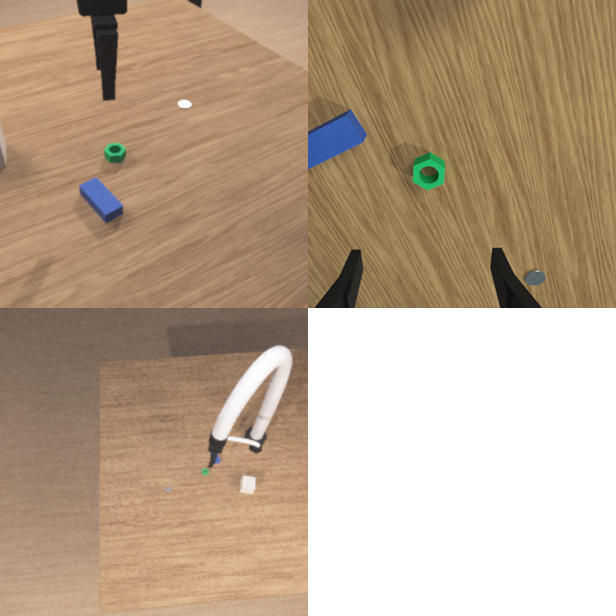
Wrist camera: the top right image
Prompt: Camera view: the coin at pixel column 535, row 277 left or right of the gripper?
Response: Right

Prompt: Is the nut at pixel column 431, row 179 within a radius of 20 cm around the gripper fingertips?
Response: Yes

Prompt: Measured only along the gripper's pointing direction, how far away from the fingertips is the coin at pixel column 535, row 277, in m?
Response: 0.113 m

